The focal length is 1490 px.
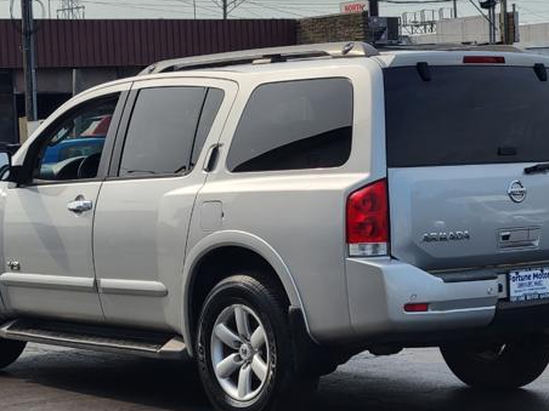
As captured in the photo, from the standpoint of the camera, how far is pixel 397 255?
23.3 feet

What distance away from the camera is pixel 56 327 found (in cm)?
911

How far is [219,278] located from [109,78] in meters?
38.0

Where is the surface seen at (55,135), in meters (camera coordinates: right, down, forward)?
(-1.39, -0.45, 9.42)

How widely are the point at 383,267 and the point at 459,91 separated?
111 centimetres

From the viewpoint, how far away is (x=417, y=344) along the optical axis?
721 centimetres

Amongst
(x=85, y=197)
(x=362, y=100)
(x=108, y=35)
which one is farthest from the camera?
(x=108, y=35)

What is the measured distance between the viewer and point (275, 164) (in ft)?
25.1

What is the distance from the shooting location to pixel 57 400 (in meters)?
8.82

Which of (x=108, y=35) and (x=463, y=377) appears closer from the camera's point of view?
(x=463, y=377)

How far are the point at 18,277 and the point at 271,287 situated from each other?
7.49 feet

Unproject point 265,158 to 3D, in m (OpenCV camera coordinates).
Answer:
(-0.05, -0.25, 7.73)

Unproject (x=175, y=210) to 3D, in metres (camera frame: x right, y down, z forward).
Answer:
(-0.54, 0.03, 8.08)

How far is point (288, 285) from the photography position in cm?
738

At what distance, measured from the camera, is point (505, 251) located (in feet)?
24.4

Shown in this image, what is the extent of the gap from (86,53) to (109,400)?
36.2 m

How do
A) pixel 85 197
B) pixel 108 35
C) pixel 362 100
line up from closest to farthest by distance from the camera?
pixel 362 100, pixel 85 197, pixel 108 35

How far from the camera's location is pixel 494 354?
8.72 metres

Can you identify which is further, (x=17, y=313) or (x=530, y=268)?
(x=17, y=313)

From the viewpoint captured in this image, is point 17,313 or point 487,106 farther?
point 17,313

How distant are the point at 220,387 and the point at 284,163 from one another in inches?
48.4

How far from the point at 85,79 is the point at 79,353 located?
113 feet

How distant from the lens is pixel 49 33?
43740 millimetres
